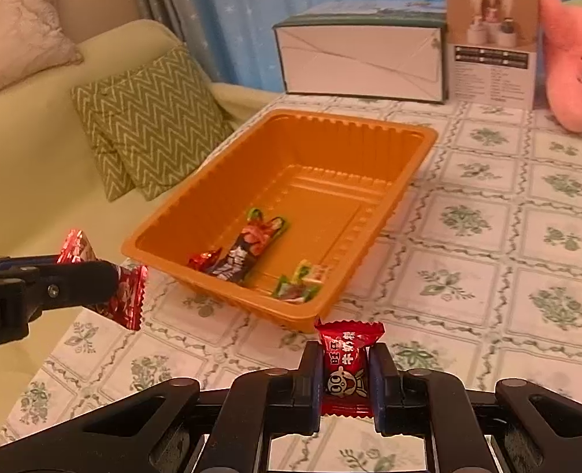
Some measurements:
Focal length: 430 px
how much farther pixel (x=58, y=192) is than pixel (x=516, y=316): 90.6 cm.
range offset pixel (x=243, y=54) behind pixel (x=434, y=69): 77.5 cm.
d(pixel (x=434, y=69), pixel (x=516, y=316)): 40.5 cm.
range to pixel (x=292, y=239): 44.1 cm.
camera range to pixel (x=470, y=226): 40.0 cm.
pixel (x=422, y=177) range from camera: 46.9 cm.
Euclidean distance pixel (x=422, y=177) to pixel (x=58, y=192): 116.0 cm.
